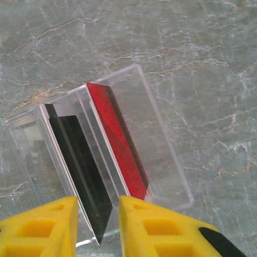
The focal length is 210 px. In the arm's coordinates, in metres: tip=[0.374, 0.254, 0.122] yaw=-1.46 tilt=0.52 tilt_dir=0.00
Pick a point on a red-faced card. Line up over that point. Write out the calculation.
Red-faced card: at (117, 139)
Going straight down, the gripper lands at: (92, 178)
Error right in the image ≈ 0.014 m
Error up in the image ≈ 0.030 m
Image right, in the arm's axes = (cos(yaw), sin(yaw)) = (cos(-1.46), sin(-1.46)) = (0.111, -0.994)
Image up, in the arm's axes = (-sin(yaw), cos(yaw)) = (0.994, 0.111)
Move = error right · image right + error up · image up = 0.014 · (0.111, -0.994) + 0.030 · (0.994, 0.111) = (0.031, -0.011) m
Target = tip + move = (0.374, 0.254) + (0.031, -0.011) = (0.405, 0.243) m
Length of the move = √(0.031² + (-0.011)²) = 0.033 m
Lined up already (within 0.02 m)? 0.033 ≥ 0.02, so no
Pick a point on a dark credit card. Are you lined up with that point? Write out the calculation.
Dark credit card: at (82, 166)
Going straight down, the gripper lands at: (92, 178)
Error right in the image ≈ -0.008 m
Error up in the image ≈ 0.009 m
Image right, in the arm's axes = (cos(yaw), sin(yaw)) = (cos(-1.46), sin(-1.46)) = (0.111, -0.994)
Image up, in the arm's axes = (-sin(yaw), cos(yaw)) = (0.994, 0.111)
Move = error right · image right + error up · image up = -0.008 · (0.111, -0.994) + 0.009 · (0.994, 0.111) = (0.008, 0.009) m
Target = tip + move = (0.374, 0.254) + (0.008, 0.009) = (0.382, 0.263) m
Length of the move = √(0.008² + 0.009²) = 0.012 m
Lined up (within 0.02 m)? 0.012 < 0.02, so yes
